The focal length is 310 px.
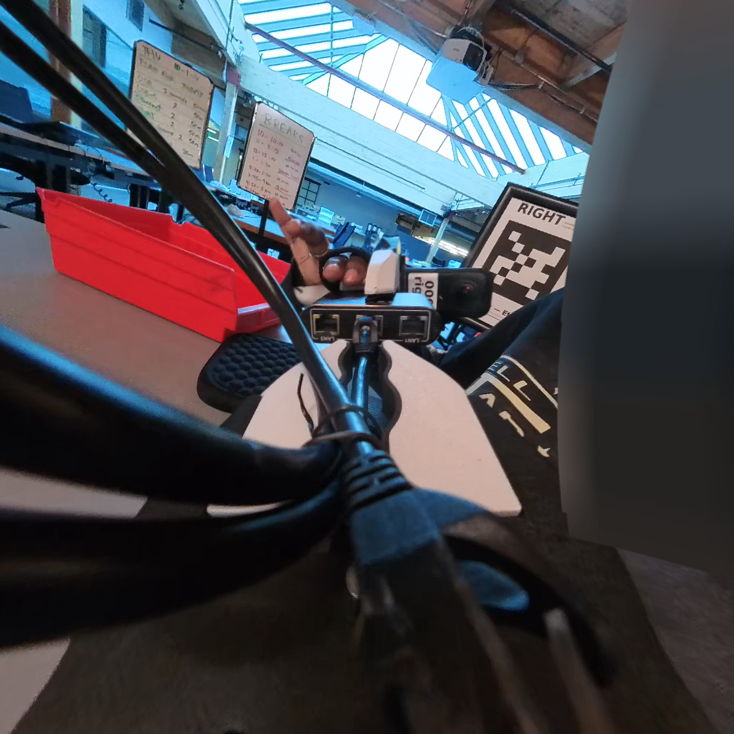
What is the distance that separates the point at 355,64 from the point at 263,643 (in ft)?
22.355

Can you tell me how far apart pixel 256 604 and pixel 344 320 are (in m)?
0.125

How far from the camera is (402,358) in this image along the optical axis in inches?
4.40

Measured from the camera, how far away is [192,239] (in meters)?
0.583

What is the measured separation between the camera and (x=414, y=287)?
0.309 m

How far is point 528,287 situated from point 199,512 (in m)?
0.729

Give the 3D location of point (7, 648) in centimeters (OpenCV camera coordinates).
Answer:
(-3.6, 2.8, 3.1)

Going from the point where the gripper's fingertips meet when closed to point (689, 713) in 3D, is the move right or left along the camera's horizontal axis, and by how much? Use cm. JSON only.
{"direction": "right", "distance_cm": 4.3}

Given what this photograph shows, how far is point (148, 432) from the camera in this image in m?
0.040

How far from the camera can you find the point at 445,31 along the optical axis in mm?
3169

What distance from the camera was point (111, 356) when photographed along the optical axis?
1.000ft

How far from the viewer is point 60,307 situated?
1.162ft

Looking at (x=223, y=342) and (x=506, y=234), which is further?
(x=506, y=234)

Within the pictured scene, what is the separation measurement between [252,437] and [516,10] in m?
4.474

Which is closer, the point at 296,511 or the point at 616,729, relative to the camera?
the point at 616,729

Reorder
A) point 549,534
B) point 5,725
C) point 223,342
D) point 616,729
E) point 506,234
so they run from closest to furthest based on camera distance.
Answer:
point 616,729 → point 549,534 → point 5,725 → point 223,342 → point 506,234

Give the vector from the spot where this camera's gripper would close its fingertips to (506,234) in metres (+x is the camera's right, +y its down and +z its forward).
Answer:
(0.306, -0.280, 0.531)

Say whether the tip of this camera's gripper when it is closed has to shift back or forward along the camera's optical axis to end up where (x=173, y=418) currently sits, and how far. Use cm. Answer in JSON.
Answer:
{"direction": "back", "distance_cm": 9.7}

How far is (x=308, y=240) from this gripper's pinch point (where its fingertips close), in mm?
141

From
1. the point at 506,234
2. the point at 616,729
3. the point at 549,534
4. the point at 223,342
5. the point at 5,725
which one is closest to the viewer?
the point at 616,729

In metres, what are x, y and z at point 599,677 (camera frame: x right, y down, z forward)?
(0.030, 0.040, 0.040)

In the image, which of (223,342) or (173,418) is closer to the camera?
(173,418)

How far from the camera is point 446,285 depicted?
296mm

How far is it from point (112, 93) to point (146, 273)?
384 millimetres

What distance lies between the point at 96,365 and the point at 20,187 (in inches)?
164.93

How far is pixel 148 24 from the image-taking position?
485.6cm

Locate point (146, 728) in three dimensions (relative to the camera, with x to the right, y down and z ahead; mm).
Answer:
(-26, 43, 36)
